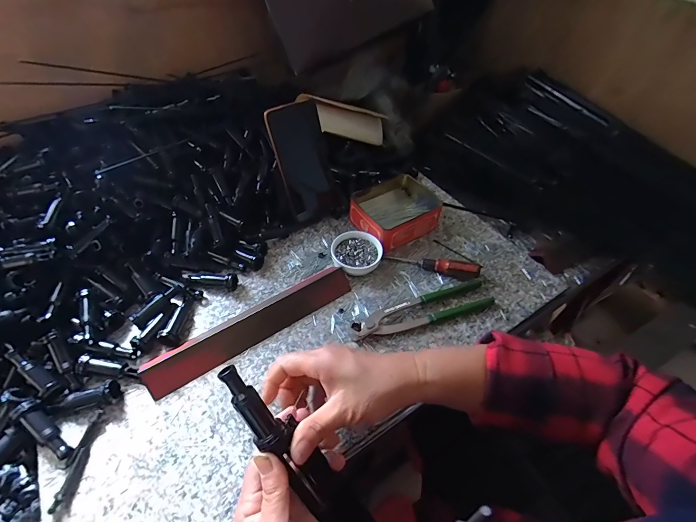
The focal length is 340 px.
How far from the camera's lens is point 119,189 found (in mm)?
478

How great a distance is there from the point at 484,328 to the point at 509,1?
2.141 ft

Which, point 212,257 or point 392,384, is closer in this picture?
point 392,384

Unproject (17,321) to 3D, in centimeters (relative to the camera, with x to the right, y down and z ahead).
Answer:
(-36.1, 6.6, 36.6)

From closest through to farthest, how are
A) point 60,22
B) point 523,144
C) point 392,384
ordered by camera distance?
point 392,384 → point 60,22 → point 523,144

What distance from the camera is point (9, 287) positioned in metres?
0.382

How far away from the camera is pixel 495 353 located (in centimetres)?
29.5

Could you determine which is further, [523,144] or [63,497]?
[523,144]

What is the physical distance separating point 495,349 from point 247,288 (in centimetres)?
31.9

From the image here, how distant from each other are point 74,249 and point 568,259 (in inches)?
27.69

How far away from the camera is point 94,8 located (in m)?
0.478

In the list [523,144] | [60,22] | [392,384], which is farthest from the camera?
[523,144]

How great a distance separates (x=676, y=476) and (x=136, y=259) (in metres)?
0.572

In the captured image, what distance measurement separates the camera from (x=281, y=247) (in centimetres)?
51.6

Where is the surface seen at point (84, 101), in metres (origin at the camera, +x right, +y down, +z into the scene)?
(-0.413, -0.250, 0.526)

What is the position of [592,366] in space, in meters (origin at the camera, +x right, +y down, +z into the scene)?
(0.214, 0.093, 0.294)

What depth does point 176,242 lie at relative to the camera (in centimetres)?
47.8

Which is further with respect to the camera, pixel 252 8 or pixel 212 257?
pixel 252 8

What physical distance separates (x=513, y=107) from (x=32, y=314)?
2.726 feet

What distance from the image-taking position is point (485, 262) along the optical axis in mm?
513

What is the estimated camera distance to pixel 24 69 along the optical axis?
0.484 metres

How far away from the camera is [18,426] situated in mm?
325

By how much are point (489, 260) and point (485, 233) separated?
5.9 centimetres
